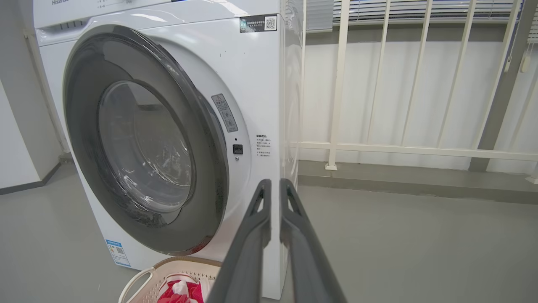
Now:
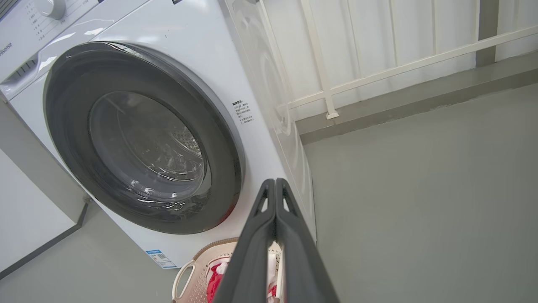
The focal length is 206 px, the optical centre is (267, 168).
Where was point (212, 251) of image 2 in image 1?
[174, 265]
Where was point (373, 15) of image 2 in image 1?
[394, 95]
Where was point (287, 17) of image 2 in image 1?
[320, 69]
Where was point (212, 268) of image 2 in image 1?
[169, 283]
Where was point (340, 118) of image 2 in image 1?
[337, 172]
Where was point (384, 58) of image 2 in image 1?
[392, 134]
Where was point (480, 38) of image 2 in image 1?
[479, 147]
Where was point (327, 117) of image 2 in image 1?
[325, 167]
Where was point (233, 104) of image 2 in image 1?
[257, 136]
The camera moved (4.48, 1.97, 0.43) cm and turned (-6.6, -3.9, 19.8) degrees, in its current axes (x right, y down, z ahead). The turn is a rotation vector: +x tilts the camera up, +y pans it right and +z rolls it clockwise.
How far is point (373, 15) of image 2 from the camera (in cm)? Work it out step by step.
Same point in image 1: (394, 95)
Lens distortion: small
Without the rotation = (394, 95) rotated by (6.6, 3.9, -19.8) degrees = (382, 17)
Shift in x = 382 − 373 = 9 px, too small to triangulate
Depth by eye ≈ 109.1 cm
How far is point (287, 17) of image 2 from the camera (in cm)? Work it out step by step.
Same point in image 1: (320, 69)
Lens distortion: small
Without the rotation = (320, 69) rotated by (6.6, 3.9, -19.8) degrees = (295, 20)
Shift in x = 295 − 287 = 8 px, too small to triangulate
Depth by eye ≈ 115.1 cm
